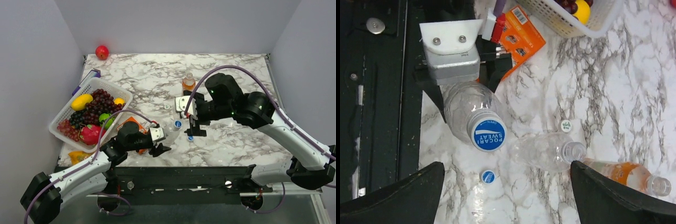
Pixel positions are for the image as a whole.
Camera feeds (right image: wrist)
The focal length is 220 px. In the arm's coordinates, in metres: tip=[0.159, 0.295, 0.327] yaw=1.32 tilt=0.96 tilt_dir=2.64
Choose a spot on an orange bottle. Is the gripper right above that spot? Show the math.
Orange bottle: pixel (627, 174)
Where the gripper would land: (460, 154)
Error right in the picture ≈ 0.247 m
Error up in the picture ≈ -0.034 m
Picture right, in the arm's axes = (cos(yaw), sin(yaw)) = (cos(1.32), sin(1.32)) = (0.248, 0.969)
Picture up, in the arm's axes = (-sin(yaw), cos(yaw)) = (-0.969, 0.248)
Move = error right × picture right + error up × picture up = 0.247 × (0.248, 0.969) + (-0.034) × (-0.969, 0.248) = (0.094, 0.231) m
Target = tip + move = (0.159, 0.295) + (0.094, 0.231) = (0.253, 0.526) m
Length of the move = √(0.094² + 0.231²) = 0.249 m
Lined up (within 0.02 m)? 0.249 ≥ 0.02, so no
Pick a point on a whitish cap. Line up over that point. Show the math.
Whitish cap: pixel (565, 125)
Where the gripper would land: (460, 154)
Error right in the picture ≈ 0.233 m
Error up in the picture ≈ 0.061 m
Picture right, in the arm's axes = (cos(yaw), sin(yaw)) = (cos(1.32), sin(1.32)) = (0.248, 0.969)
Picture up, in the arm's axes = (-sin(yaw), cos(yaw)) = (-0.969, 0.248)
Move = error right × picture right + error up × picture up = 0.233 × (0.248, 0.969) + 0.061 × (-0.969, 0.248) = (-0.001, 0.241) m
Target = tip + move = (0.159, 0.295) + (-0.001, 0.241) = (0.158, 0.536) m
Length of the move = √((-0.001)² + 0.241²) = 0.241 m
Lined up before the move (within 0.02 m)? 0.241 ≥ 0.02, so no
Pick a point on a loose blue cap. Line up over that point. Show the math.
Loose blue cap: pixel (488, 177)
Where the gripper would land: (460, 154)
Error right in the picture ≈ 0.052 m
Error up in the picture ≈ -0.047 m
Picture right, in the arm's axes = (cos(yaw), sin(yaw)) = (cos(1.32), sin(1.32)) = (0.248, 0.969)
Picture up, in the arm's axes = (-sin(yaw), cos(yaw)) = (-0.969, 0.248)
Move = error right × picture right + error up × picture up = 0.052 × (0.248, 0.969) + (-0.047) × (-0.969, 0.248) = (0.058, 0.039) m
Target = tip + move = (0.159, 0.295) + (0.058, 0.039) = (0.217, 0.334) m
Length of the move = √(0.058² + 0.039²) = 0.070 m
Lined up before the move (within 0.02 m)? 0.070 ≥ 0.02, so no
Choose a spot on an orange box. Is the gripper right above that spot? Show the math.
Orange box: pixel (519, 36)
Where the gripper would land: (460, 154)
Error right in the picture ≈ 0.118 m
Error up in the picture ≈ 0.245 m
Picture right, in the arm's axes = (cos(yaw), sin(yaw)) = (cos(1.32), sin(1.32)) = (0.248, 0.969)
Picture up, in the arm's axes = (-sin(yaw), cos(yaw)) = (-0.969, 0.248)
Move = error right × picture right + error up × picture up = 0.118 × (0.248, 0.969) + 0.245 × (-0.969, 0.248) = (-0.208, 0.175) m
Target = tip + move = (0.159, 0.295) + (-0.208, 0.175) = (-0.049, 0.470) m
Length of the move = √((-0.208)² + 0.175²) = 0.272 m
Lined up (within 0.02 m)? 0.272 ≥ 0.02, so no
